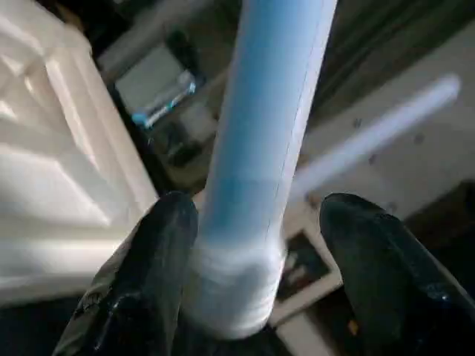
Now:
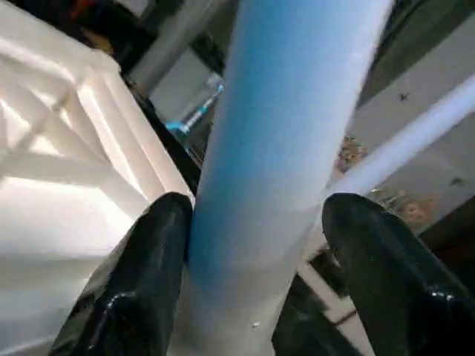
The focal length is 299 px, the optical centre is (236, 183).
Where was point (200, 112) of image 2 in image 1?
[166, 108]
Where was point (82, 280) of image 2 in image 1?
[33, 239]
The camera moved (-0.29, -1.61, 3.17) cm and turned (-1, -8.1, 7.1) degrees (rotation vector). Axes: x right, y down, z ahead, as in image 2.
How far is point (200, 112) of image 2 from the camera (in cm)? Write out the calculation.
In image 1: (166, 108)
Lens distortion: small
With the camera's turn undone = (166, 108) rotated by (1, 8.1, -7.1) degrees = (200, 111)
Disparity in y = 111 − 112 = -1 px, too small to triangulate
Depth by eye ≈ 238.7 cm
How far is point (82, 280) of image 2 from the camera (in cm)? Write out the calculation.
In image 1: (33, 239)
Lens distortion: small
With the camera's turn undone = (33, 239) rotated by (1, 8.1, -7.1) degrees = (97, 250)
Disparity in y = 250 − 280 = -30 px
Pixels from centre = 250 − 183 = 67 px
Depth = (focal length × move down − pixels from centre × move ahead) / disparity = (299 × (-1.61) − 67 × 3.17) / (-30) = (-481.39 − 212.39) / (-30) = -693.78 / (-30) = 23.1 cm
